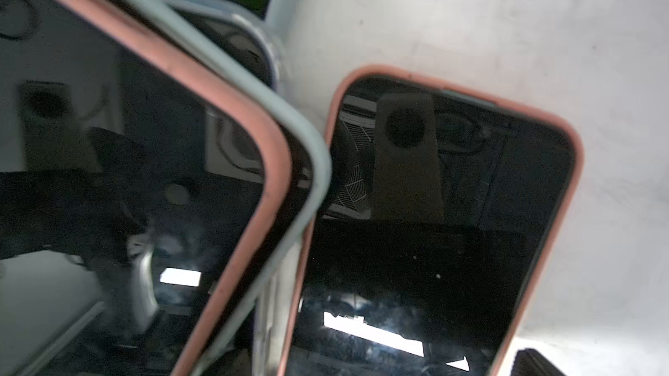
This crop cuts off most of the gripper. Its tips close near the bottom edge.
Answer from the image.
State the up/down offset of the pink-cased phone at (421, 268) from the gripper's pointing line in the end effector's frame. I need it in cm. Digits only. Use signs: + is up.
+2.5
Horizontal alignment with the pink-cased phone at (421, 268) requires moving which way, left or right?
right
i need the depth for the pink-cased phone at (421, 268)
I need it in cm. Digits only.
10.0
